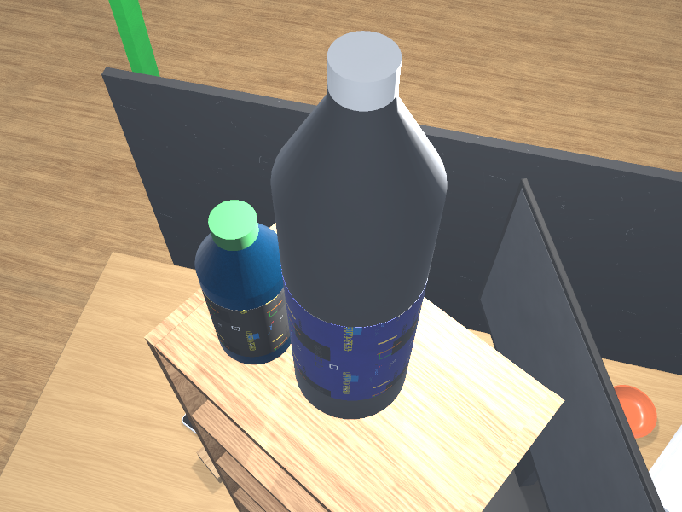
<question>Between the point at [531, 500] and the bottle at [244, 284], what's the distance? In cm, please. Digits only.</question>
<answer>86.5</answer>
<question>Order the point at [526, 482] and the bottle at [244, 284] by distance to the camera: which is closest?</question>
<answer>bottle at [244, 284]</answer>
<question>How far would I have to move to get from the point at [599, 401] to the point at [526, 482] in a straight line? In cm, please. Digits only.</question>
<answer>40.3</answer>
<question>Judging from the image, how far is the point at [536, 485] from the point at [29, 386]? In cm, please. Digits only.</question>
<answer>151.6</answer>
